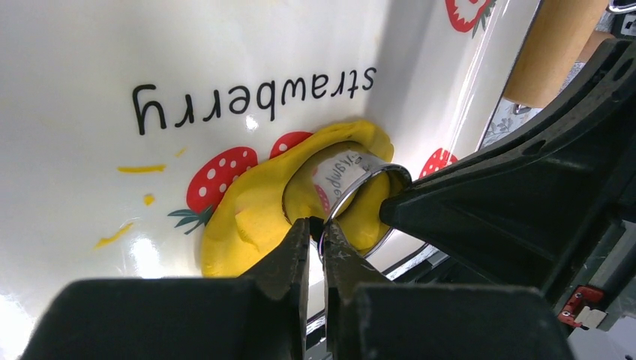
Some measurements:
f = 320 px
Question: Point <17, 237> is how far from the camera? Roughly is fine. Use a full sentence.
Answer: From where the picture was taken, point <17, 237> is about 10 centimeters away.

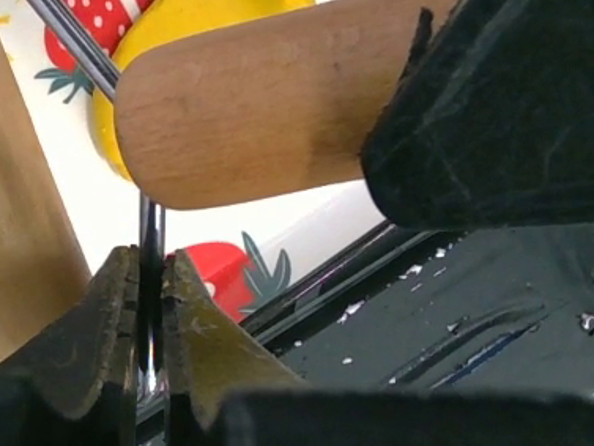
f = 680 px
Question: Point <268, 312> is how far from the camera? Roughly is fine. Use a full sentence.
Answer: From where the picture was taken, point <268, 312> is about 29 centimeters away.

